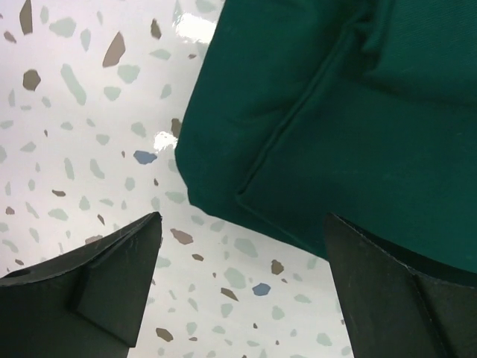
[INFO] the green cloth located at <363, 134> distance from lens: 16.2 cm.
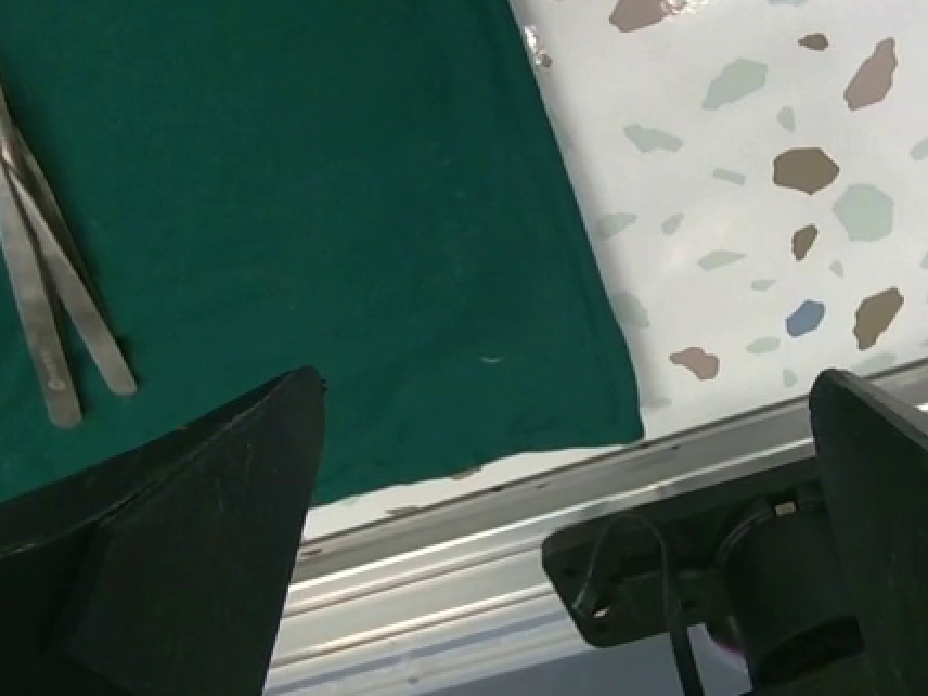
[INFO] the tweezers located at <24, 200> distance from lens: 25.0 cm.
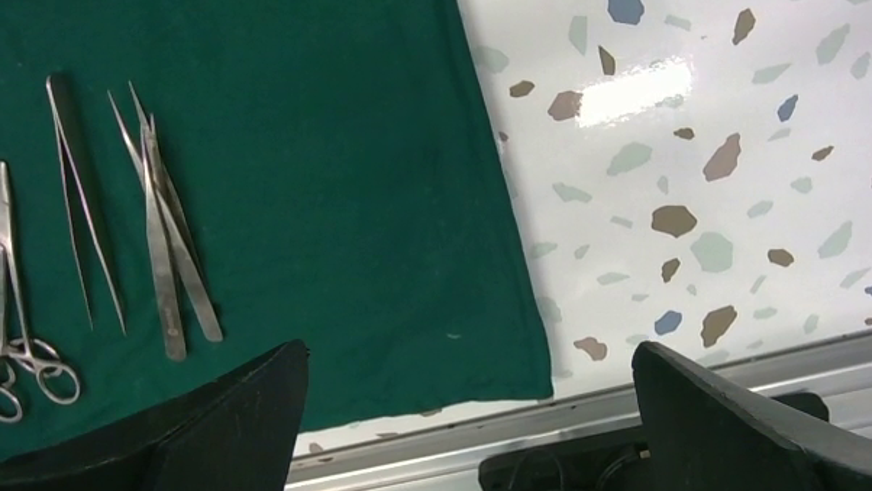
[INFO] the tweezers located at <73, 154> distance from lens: 25.2 cm.
